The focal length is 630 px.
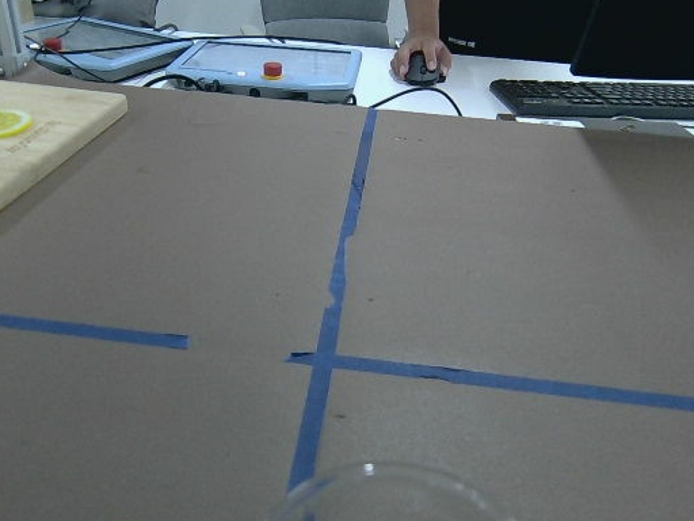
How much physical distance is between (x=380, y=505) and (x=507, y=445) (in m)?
0.071

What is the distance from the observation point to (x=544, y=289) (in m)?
0.394

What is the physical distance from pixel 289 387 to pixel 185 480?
69mm

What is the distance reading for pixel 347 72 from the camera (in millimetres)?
1021

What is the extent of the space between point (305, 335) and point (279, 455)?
0.082 m

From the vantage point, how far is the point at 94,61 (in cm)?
98.3

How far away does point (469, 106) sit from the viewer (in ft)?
3.338

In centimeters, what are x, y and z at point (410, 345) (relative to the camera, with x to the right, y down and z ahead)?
(3.4, 4.5, 33.6)

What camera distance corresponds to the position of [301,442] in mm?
273

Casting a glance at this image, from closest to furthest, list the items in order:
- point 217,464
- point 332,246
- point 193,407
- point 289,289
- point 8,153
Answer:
point 217,464 < point 193,407 < point 289,289 < point 332,246 < point 8,153

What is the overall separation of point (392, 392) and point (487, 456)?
0.053 metres

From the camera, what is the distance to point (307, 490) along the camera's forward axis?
25.0 cm

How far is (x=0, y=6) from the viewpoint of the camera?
0.603 metres

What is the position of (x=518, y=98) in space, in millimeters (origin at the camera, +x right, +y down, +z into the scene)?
(272, -257, 1012)

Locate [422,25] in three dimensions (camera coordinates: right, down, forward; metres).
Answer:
(0.143, -0.448, 1.210)

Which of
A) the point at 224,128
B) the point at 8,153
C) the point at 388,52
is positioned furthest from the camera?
the point at 388,52

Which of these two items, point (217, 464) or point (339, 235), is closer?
point (217, 464)

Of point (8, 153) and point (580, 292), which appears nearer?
point (580, 292)

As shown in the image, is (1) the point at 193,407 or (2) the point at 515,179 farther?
(2) the point at 515,179

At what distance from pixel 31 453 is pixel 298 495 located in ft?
0.372

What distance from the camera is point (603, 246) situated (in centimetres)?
44.7

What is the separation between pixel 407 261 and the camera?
16.09 inches
